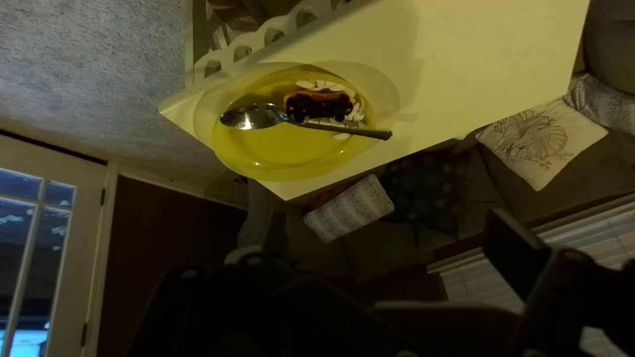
Q1. Along the viewing direction, how far away is the spot at pixel (470, 124)?
A1. 18.7 inches.

Q2. Need depth of the spot at pixel (493, 85) from the camera.
A2. 16.5 inches.

Q3. The spot at pixel (13, 23) — depth?
A3. 55.7 inches.

Q4. distance camera the spot at pixel (557, 50)
A4. 15.3 inches.

Q5. is the spot at pixel (65, 173) further away than 100 inches from cam
A5. No.

Q6. Quick one: depth of the spot at pixel (232, 166)?
A6. 17.7 inches.

Q7. Checking: how far is the spot at pixel (549, 99) from my camera right now?
A7. 18.2 inches.

